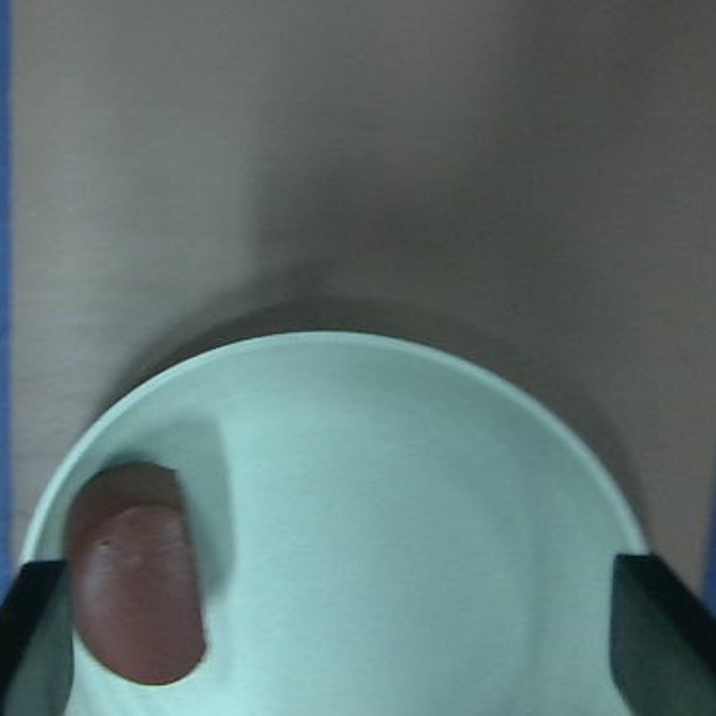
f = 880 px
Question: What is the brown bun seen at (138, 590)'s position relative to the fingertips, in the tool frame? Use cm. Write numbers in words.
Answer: Left five centimetres, then down five centimetres, then forward nine centimetres

